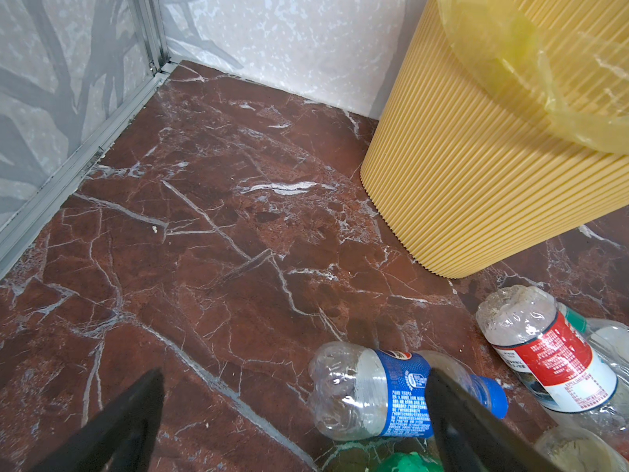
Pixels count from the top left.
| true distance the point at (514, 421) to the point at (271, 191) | 33.0 centimetres |
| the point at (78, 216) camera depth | 25.5 centimetres |
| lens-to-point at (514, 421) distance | 26.6 centimetres |
